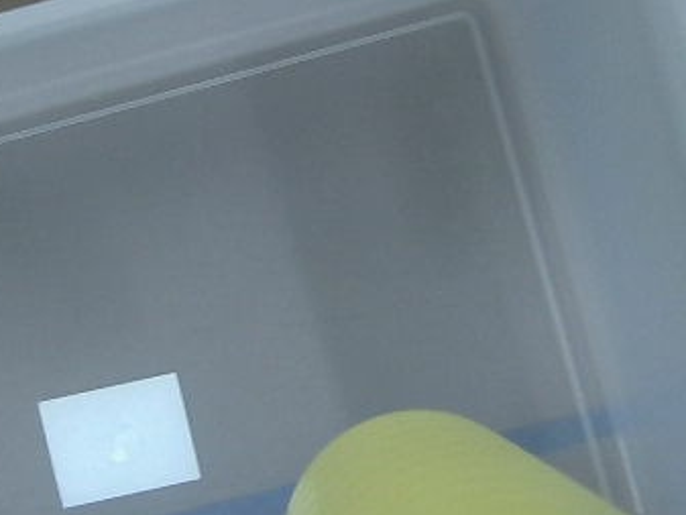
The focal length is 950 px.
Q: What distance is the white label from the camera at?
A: about 11.8in
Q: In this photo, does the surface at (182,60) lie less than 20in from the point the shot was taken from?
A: yep
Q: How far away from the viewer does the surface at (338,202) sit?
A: about 12.0in
